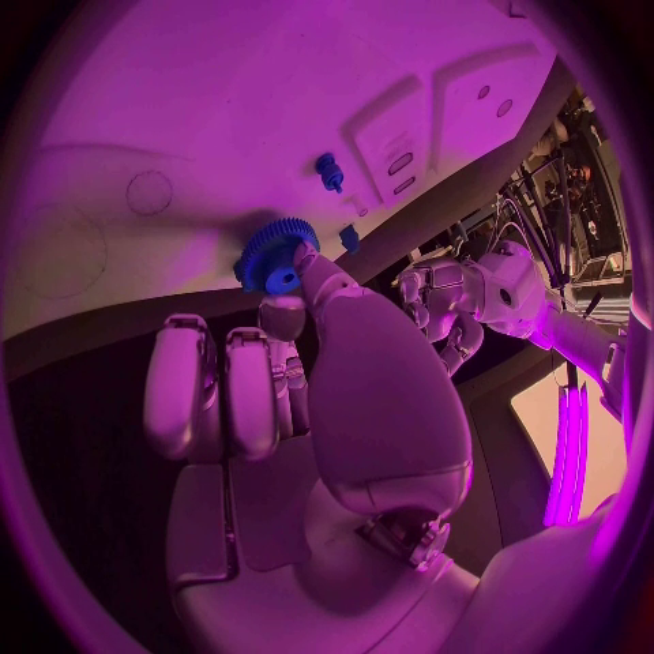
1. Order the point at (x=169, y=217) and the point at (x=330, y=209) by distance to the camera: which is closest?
the point at (x=169, y=217)
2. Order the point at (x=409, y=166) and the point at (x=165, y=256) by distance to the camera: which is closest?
the point at (x=165, y=256)
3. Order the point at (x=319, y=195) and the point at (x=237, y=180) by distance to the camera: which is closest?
the point at (x=237, y=180)
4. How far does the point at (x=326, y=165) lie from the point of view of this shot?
10 centimetres
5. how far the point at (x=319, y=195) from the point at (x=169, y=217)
10 centimetres
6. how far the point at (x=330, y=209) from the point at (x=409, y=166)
8 centimetres
